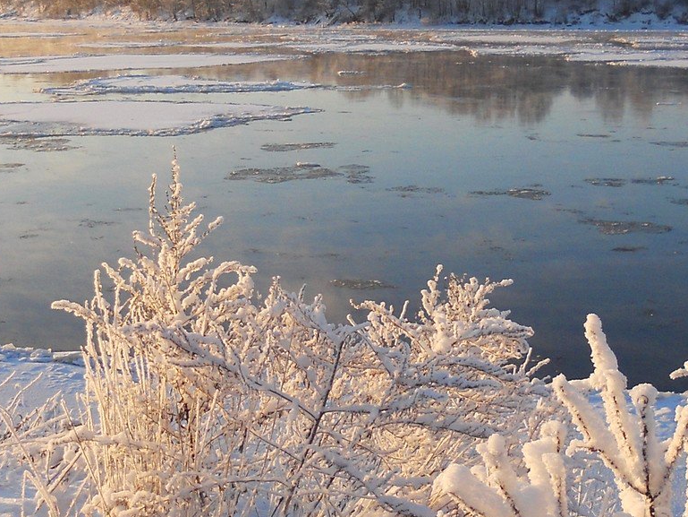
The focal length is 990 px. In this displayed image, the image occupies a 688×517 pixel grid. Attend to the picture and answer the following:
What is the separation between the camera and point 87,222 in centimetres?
1146

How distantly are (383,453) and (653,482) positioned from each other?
5.50 feet

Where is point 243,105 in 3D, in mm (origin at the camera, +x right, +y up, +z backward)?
(-2185, 3308, -21220)

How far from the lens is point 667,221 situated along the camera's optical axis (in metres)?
11.9

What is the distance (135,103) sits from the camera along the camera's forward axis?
2138 cm

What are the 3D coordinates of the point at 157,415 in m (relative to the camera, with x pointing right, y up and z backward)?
(-0.61, -0.51, -3.20)

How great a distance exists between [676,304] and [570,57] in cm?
2557

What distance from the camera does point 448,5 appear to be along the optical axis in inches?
2392

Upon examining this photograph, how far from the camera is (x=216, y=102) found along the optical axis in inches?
850

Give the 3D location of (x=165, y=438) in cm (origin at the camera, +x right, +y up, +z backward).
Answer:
(-58, -58, -316)

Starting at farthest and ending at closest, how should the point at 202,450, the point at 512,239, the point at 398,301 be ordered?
1. the point at 512,239
2. the point at 398,301
3. the point at 202,450

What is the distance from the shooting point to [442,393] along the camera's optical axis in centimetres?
323

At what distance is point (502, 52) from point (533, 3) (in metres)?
27.6

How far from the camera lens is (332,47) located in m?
40.5

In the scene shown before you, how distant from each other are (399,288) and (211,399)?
6.09m

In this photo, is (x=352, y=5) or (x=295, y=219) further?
(x=352, y=5)

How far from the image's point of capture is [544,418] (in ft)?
11.3

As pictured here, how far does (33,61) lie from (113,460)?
32.0m

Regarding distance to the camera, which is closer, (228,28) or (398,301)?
(398,301)

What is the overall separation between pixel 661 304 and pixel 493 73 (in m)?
19.9

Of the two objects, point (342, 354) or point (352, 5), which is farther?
point (352, 5)

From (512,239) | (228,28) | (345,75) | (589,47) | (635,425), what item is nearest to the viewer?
(635,425)

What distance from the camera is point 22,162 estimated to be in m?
15.0
